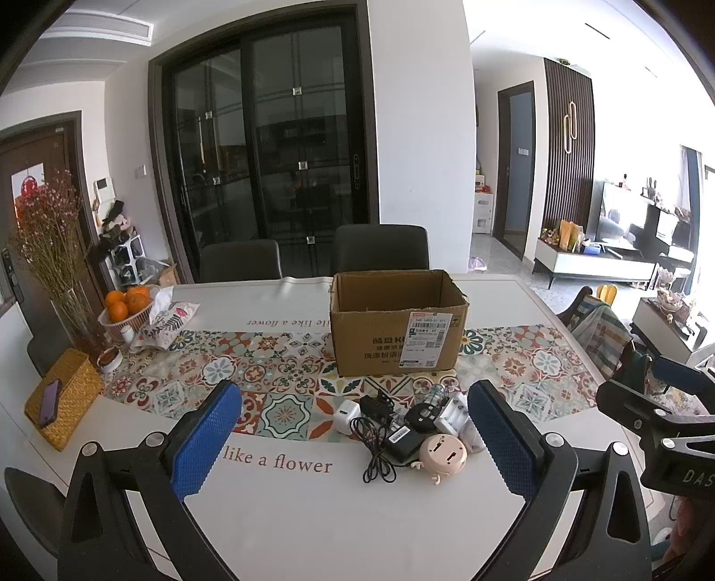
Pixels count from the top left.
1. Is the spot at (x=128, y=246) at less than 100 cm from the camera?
no
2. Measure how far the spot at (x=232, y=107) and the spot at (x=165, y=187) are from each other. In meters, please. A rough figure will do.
roughly 0.76 m
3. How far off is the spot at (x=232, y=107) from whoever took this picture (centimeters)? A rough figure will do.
Around 135 cm.
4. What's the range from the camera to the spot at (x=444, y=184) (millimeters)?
It's 1484 mm away.
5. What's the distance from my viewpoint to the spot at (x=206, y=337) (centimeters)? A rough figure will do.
The spot at (x=206, y=337) sits about 65 cm away.
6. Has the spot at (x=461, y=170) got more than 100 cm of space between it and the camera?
yes
